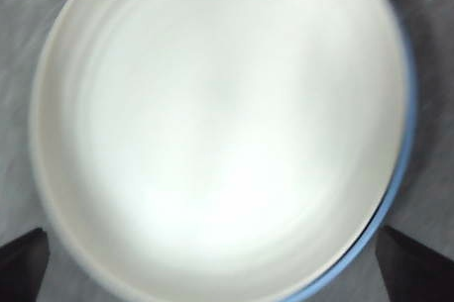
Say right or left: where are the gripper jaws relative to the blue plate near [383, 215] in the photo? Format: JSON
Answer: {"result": "left"}
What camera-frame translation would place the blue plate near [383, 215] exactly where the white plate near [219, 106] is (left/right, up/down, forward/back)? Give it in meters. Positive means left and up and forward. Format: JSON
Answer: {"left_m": 0.071, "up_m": 0.052, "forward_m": 0.059}
